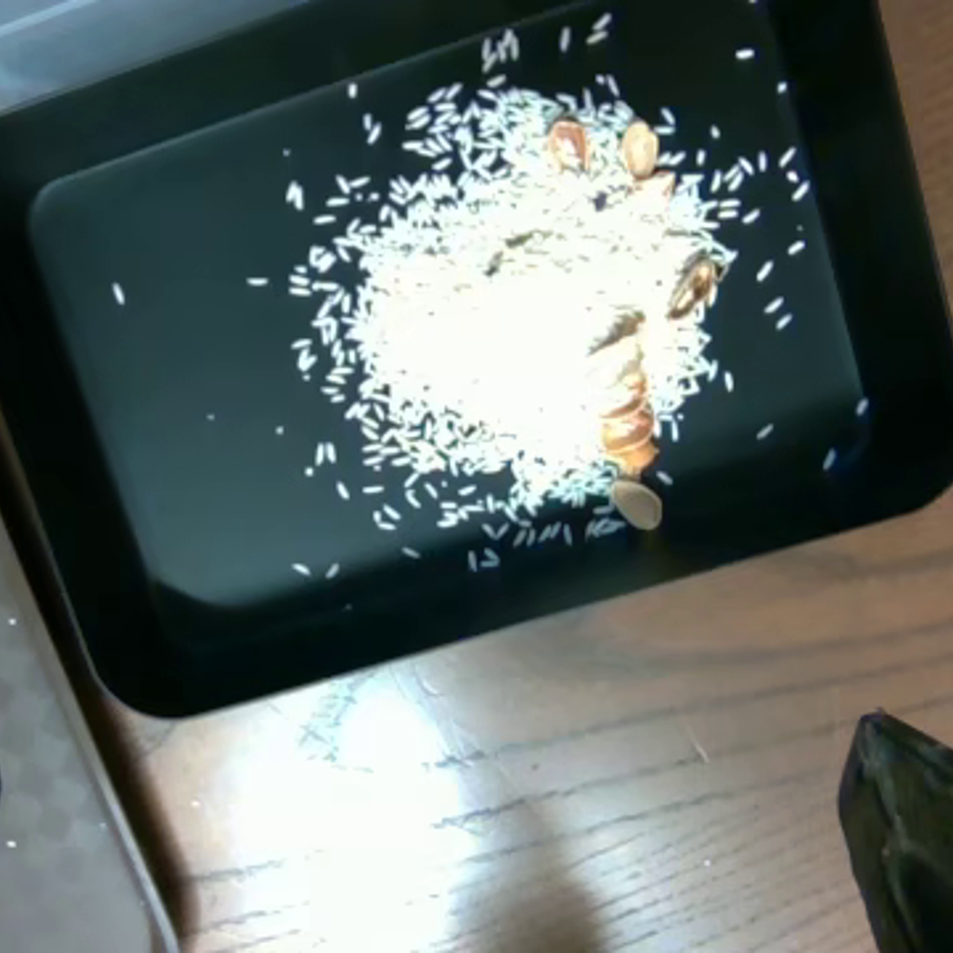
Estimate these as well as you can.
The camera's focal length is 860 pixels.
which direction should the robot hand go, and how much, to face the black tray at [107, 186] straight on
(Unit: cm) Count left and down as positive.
(+10.1, -4.0)
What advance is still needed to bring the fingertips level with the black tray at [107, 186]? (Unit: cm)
22.5
